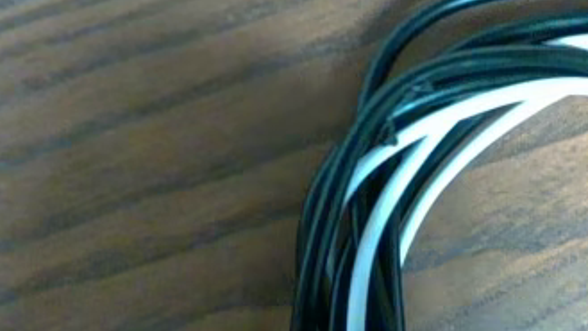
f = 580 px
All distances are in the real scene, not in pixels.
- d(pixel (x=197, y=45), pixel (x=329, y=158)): 36 mm
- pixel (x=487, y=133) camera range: 113 mm
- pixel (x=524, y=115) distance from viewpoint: 115 mm
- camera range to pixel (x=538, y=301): 112 mm
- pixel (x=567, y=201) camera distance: 115 mm
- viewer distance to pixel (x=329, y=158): 113 mm
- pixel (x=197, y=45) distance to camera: 121 mm
